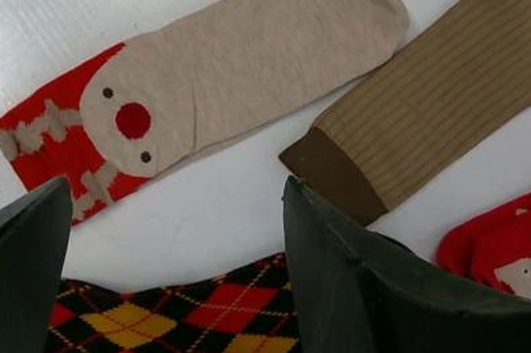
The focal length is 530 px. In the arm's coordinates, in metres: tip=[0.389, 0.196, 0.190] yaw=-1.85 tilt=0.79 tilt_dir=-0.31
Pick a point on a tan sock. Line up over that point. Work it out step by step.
Tan sock: pixel (181, 88)
Going straight down, the gripper lands at: (179, 134)
Offset right in the picture ~ 0.001 m
Offset up in the picture ~ 0.027 m
Picture right, in the arm's axes = (cos(yaw), sin(yaw)) = (cos(-1.85), sin(-1.85)) = (-0.276, -0.961)
Picture up, in the arm's axes = (-sin(yaw), cos(yaw)) = (0.961, -0.276)
Move = offset right * picture right + offset up * picture up = 0.001 * (-0.276, -0.961) + 0.027 * (0.961, -0.276) = (0.026, -0.008) m
New position = tip + move = (0.389, 0.196) + (0.026, -0.008) = (0.415, 0.188) m
Distance to move = sqrt(0.026**2 + (-0.008)**2) = 0.027 m
Lined up before the move (within 0.02 m)? 0.027 >= 0.02, so no
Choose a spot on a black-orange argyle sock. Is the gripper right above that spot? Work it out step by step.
Black-orange argyle sock: pixel (185, 350)
Going straight down, the gripper lands at: (179, 134)
Offset right in the picture ~ 0.004 m
Offset up in the picture ~ -0.136 m
Picture right, in the arm's axes = (cos(yaw), sin(yaw)) = (cos(-1.85), sin(-1.85)) = (-0.276, -0.961)
Picture up, in the arm's axes = (-sin(yaw), cos(yaw)) = (0.961, -0.276)
Move = offset right * picture right + offset up * picture up = 0.004 * (-0.276, -0.961) + (-0.136) * (0.961, -0.276) = (-0.132, 0.034) m
New position = tip + move = (0.389, 0.196) + (-0.132, 0.034) = (0.257, 0.230) m
Distance to move = sqrt((-0.132)**2 + 0.034**2) = 0.136 m
Lined up (within 0.02 m)? 0.136 >= 0.02, so no
